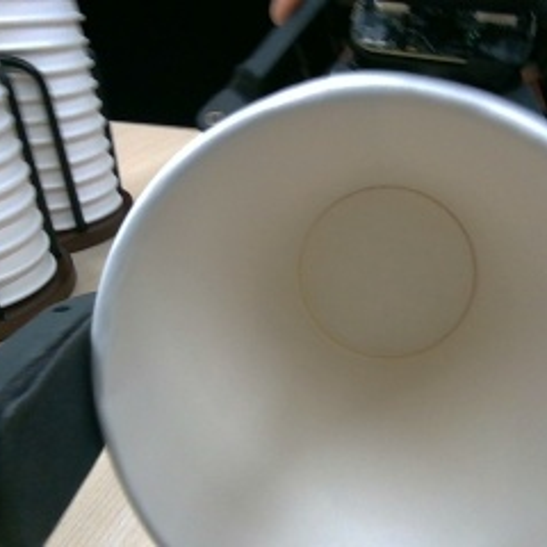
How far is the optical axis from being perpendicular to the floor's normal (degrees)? 33°
